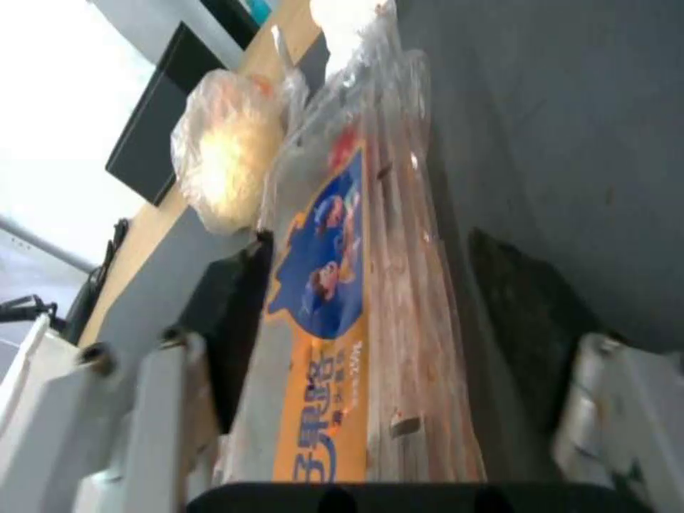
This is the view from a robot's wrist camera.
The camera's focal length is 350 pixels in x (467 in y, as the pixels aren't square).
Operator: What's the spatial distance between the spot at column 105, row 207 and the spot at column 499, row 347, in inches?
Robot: 36.2 inches
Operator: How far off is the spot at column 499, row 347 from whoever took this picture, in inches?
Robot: 4.3 inches
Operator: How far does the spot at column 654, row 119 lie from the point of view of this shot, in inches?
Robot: 4.0 inches
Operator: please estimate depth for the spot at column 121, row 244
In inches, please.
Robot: 31.3 inches
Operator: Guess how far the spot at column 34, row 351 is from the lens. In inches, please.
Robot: 9.3 inches
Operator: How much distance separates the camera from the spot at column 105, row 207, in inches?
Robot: 31.3 inches
